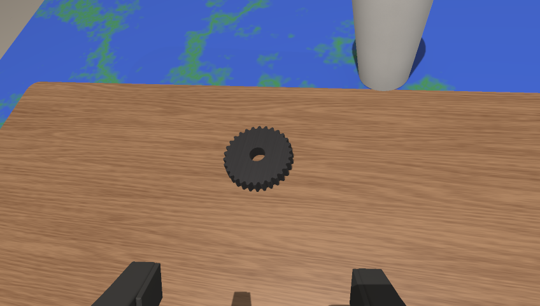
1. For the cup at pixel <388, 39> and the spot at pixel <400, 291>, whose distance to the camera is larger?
The cup at pixel <388, 39>
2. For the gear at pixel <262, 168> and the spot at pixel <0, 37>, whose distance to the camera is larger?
The spot at pixel <0, 37>
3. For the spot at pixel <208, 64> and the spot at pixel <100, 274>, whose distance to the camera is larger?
The spot at pixel <208, 64>
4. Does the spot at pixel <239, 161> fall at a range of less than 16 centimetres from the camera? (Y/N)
N
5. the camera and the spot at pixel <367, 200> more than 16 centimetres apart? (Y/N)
Y
